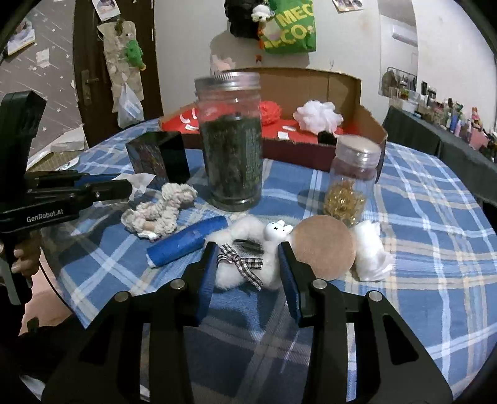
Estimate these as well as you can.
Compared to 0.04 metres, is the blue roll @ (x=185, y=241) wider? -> no
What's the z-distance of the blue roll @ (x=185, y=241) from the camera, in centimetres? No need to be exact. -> Somewhere near 14 centimetres.
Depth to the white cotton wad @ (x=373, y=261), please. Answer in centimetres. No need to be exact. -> It's 11 centimetres away.
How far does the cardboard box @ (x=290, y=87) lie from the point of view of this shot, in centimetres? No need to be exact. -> It's about 41 centimetres away.
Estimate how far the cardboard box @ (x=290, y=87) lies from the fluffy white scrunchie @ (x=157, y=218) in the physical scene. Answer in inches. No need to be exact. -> Approximately 17 inches.
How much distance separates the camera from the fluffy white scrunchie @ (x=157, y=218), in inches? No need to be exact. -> Maybe 7 inches.
